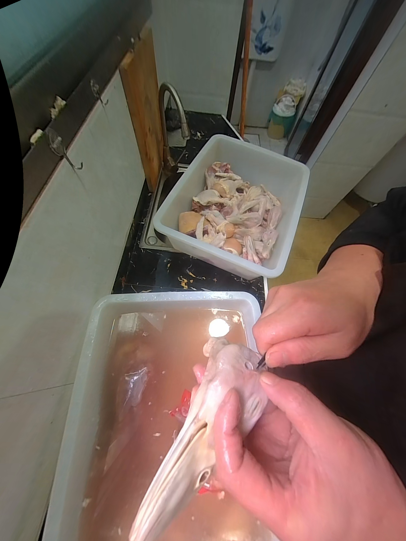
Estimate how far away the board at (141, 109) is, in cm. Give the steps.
Opposite edges: (136, 39), (154, 192)
Physical span ≈ 54.5 cm
Apparent span = √((154 - 136)² + (192 - 39)²) = 154 px
Focal length ≈ 190 px
Depth = focal length × physical span / apparent span = 190 × 54.5 / 154 = 67.2 cm
